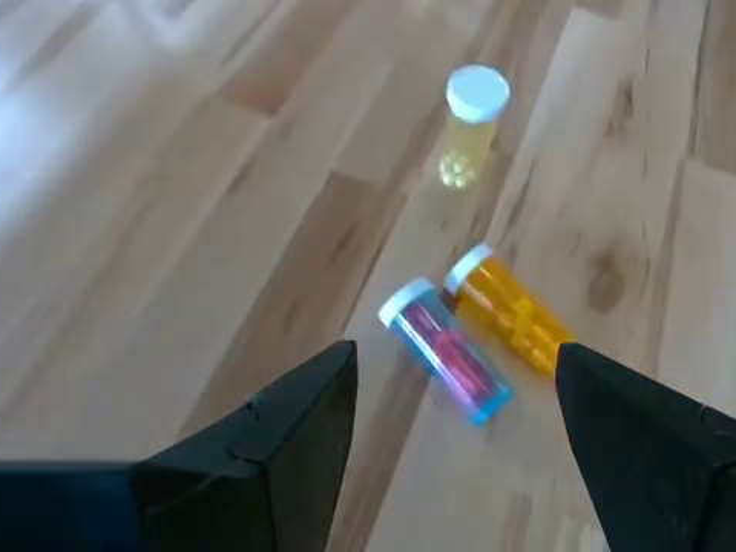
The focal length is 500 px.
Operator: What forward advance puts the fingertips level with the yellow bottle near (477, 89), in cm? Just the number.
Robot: 13.4
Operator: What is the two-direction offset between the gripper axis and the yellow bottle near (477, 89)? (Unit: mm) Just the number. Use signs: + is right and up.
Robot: (14, 60)
